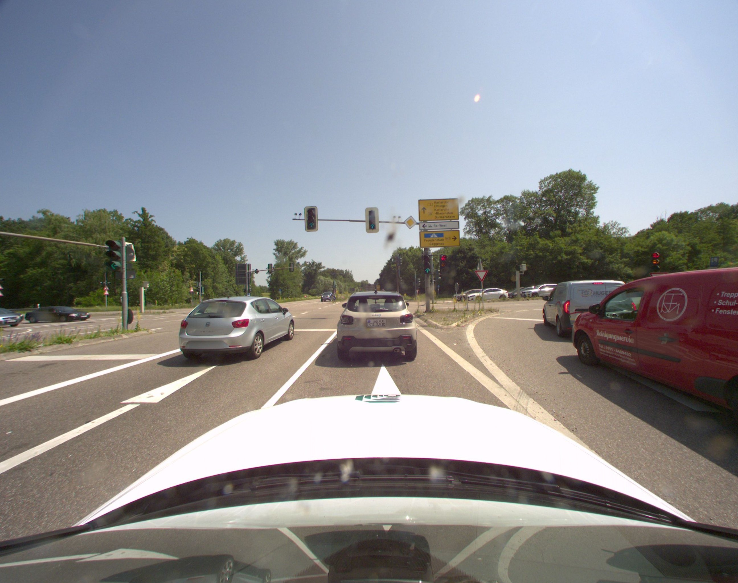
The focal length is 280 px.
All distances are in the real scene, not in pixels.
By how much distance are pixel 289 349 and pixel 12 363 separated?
6.01 metres

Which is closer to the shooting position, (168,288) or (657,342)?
(657,342)

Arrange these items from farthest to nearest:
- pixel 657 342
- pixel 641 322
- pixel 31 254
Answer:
pixel 31 254 → pixel 641 322 → pixel 657 342

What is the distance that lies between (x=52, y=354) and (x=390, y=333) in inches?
347

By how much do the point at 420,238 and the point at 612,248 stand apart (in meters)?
48.1

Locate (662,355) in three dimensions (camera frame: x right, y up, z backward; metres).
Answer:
(3.91, -0.88, -3.74)

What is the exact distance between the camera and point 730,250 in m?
53.7

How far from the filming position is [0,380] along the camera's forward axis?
4.90 metres

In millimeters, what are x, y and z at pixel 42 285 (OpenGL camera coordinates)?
(-69256, 990, -57659)

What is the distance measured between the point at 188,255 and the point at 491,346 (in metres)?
86.3

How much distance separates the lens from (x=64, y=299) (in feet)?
234

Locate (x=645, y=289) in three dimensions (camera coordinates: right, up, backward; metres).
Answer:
(4.14, 0.01, -4.22)

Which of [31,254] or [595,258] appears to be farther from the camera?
[31,254]

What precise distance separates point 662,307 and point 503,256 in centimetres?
5580

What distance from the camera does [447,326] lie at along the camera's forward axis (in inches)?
430

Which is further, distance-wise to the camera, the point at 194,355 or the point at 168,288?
the point at 168,288

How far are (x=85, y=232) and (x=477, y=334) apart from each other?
286 ft

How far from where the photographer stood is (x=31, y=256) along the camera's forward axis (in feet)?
194

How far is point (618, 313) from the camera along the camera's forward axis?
200 inches

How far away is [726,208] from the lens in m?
76.2

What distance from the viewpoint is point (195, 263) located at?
254ft

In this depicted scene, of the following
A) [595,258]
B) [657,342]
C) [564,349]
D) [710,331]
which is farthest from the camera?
[595,258]

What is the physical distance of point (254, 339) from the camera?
20.7 ft
